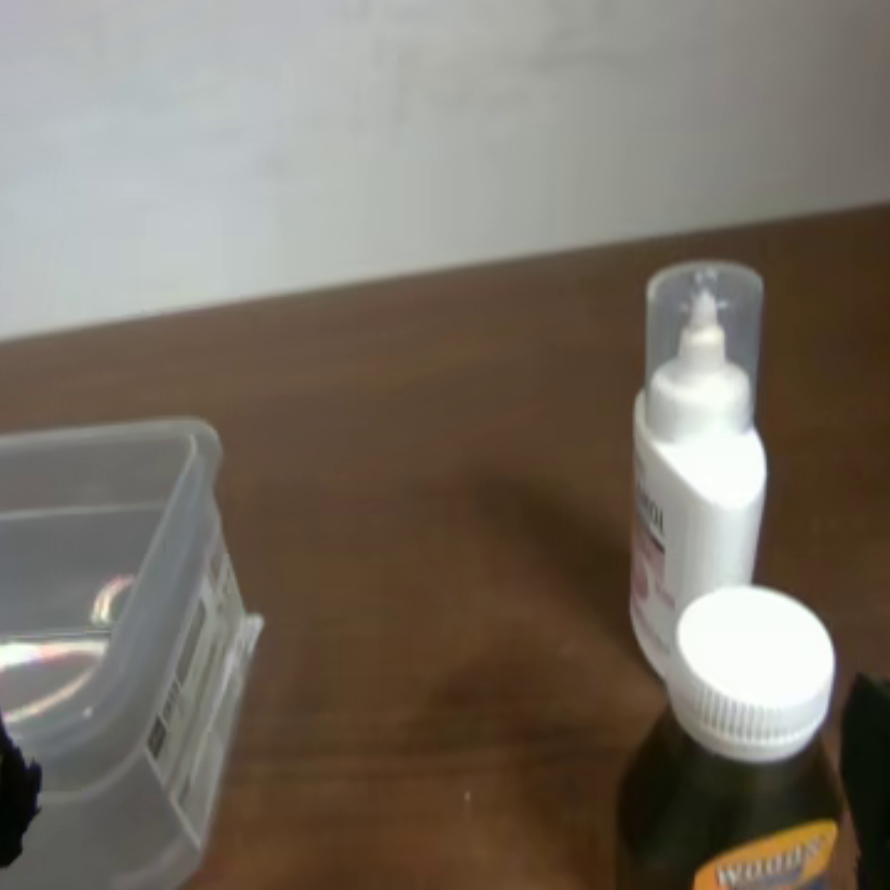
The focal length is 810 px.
Operator: To aim at the dark bottle at (730, 802), must I shift up or down in what my camera sees?
Robot: down
Operator: How far apart are the jaw tips and the white bottle at (698, 443)? I need it in inches.
Robot: 6
Operator: distance left right from fingers to the dark bottle at (730, 802)? I need it in inches.
Robot: 3 right
Operator: What's the distance from my viewpoint to the dark bottle at (730, 802)? I need it in inches.
Robot: 6
